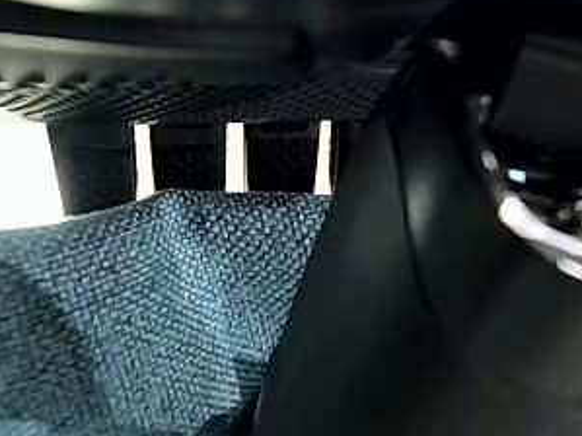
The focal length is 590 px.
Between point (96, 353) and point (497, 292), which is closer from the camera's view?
point (497, 292)

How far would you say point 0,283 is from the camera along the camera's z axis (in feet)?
0.31

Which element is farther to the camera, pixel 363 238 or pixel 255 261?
pixel 255 261

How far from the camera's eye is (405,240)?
0.218ft

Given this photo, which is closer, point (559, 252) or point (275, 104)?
point (559, 252)

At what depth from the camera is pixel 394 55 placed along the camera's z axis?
71 millimetres

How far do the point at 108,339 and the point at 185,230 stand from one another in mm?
22

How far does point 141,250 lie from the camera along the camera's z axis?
3.89 inches

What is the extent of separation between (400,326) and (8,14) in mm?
53

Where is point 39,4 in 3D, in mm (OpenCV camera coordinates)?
(-26, -22, 57)

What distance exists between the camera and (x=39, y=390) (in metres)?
0.10

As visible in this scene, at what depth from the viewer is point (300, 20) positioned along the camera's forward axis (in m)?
0.06

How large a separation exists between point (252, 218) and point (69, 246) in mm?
32

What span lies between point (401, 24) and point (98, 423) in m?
0.08

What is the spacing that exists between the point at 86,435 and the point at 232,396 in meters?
0.02

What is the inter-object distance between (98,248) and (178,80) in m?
0.04

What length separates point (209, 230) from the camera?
103mm

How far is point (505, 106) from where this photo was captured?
0.06m

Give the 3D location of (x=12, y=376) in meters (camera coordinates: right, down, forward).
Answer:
(-0.046, 0.026, 0.095)

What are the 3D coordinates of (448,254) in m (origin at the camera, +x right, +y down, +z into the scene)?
(0.016, 0.004, 0.063)

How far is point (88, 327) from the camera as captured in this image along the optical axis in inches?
3.83
